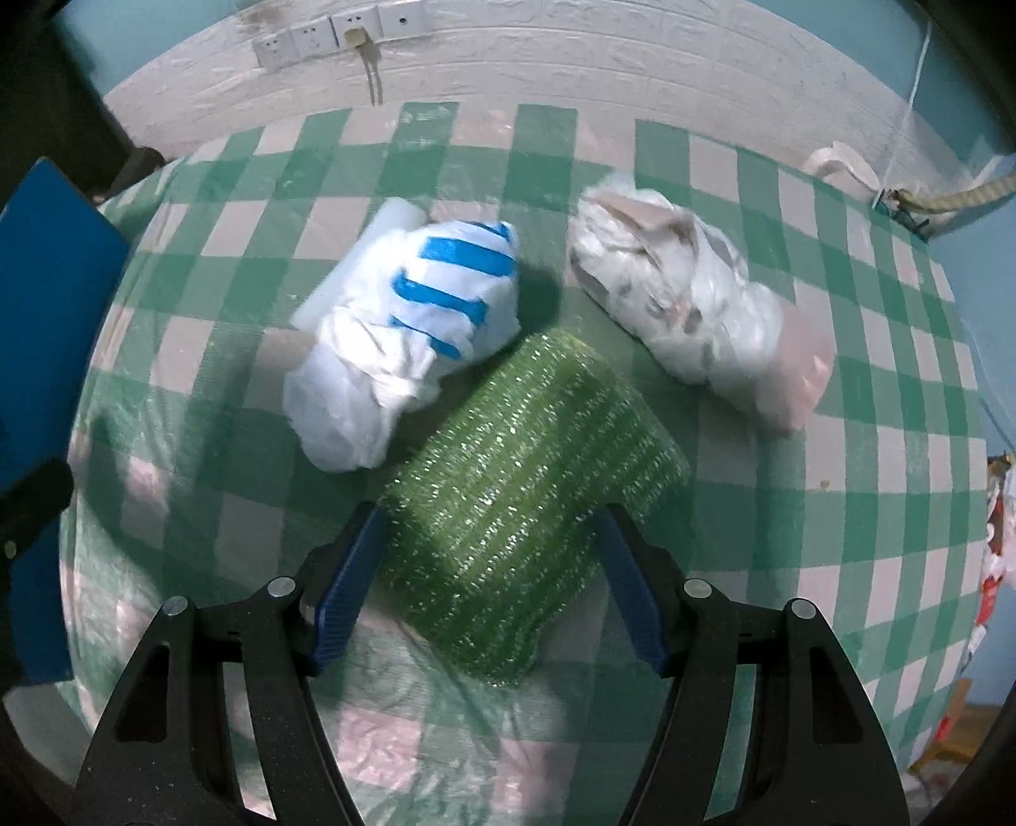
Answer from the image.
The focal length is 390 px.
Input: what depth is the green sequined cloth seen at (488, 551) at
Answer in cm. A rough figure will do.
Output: 11 centimetres.
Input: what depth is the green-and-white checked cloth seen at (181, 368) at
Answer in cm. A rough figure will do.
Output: 13 centimetres.
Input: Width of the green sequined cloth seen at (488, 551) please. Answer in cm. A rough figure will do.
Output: 7 centimetres.
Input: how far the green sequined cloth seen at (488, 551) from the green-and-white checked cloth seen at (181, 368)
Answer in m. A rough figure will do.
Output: 0.15 metres.
